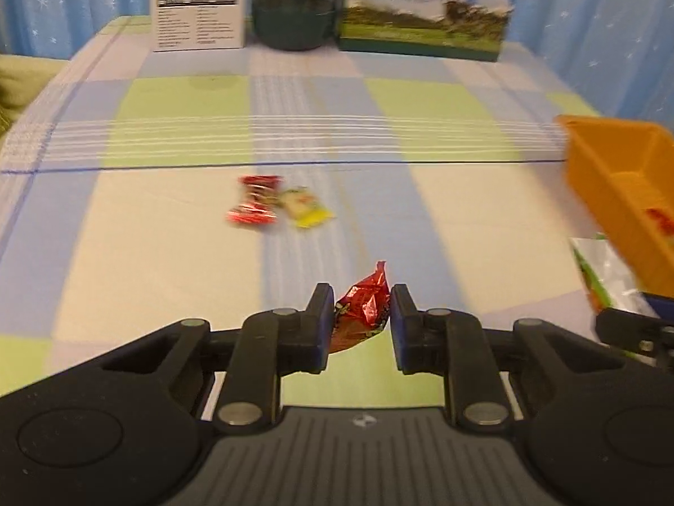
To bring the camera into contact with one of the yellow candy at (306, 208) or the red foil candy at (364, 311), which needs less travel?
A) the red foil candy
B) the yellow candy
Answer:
A
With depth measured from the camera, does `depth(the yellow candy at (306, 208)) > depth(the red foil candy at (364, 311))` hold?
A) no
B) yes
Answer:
B
